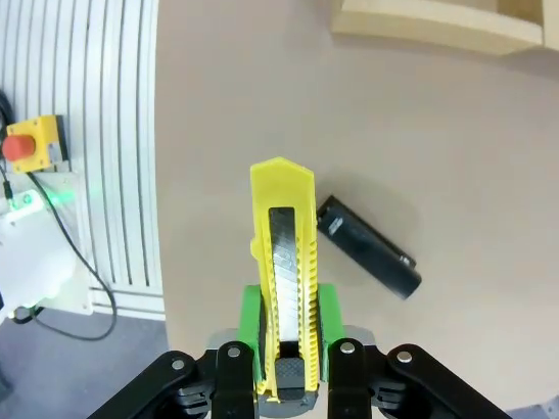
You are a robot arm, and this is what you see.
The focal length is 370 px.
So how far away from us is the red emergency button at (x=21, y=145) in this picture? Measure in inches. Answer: 16.1 inches.
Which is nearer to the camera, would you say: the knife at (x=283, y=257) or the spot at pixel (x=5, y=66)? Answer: The knife at (x=283, y=257).
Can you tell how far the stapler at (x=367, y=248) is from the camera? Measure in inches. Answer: 13.1 inches.
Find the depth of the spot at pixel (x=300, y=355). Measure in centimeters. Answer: 13.4 centimeters.
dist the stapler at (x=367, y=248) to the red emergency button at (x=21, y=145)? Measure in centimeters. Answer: 45.0 centimeters.
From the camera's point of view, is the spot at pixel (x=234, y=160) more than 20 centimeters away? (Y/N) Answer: Y.
